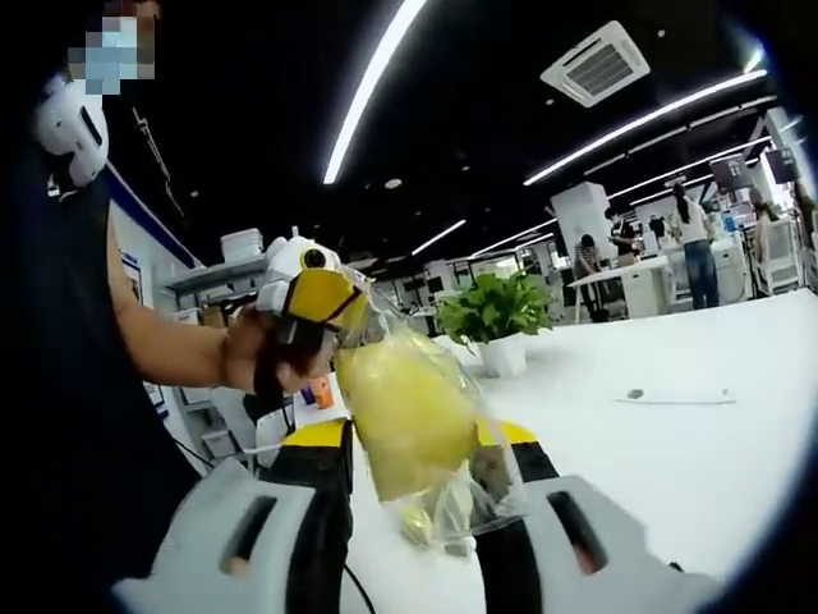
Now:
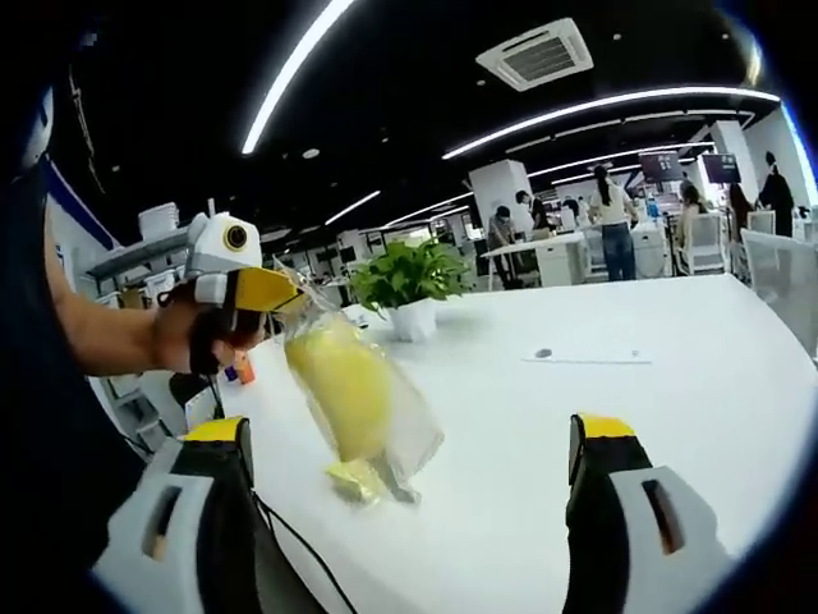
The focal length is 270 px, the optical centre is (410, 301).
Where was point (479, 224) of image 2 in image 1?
[565, 252]
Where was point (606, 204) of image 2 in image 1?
[686, 222]
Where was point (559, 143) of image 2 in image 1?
[632, 159]
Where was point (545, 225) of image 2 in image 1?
[629, 251]
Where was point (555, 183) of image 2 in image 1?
[634, 204]
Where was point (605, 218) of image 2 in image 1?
[685, 236]
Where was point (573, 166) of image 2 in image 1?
[649, 184]
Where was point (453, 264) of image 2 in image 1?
[541, 295]
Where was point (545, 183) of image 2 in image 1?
[624, 204]
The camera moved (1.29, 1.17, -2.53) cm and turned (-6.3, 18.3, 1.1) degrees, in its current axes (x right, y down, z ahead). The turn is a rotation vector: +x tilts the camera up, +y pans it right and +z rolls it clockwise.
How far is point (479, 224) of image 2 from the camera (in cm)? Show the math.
Same point in image 1: (565, 252)
Lens distortion: too large to triangulate
Depth ≈ 576.5 cm
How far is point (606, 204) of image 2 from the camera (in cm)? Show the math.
Same point in image 1: (686, 222)
Lens distortion: too large to triangulate
Depth ≈ 195.4 cm
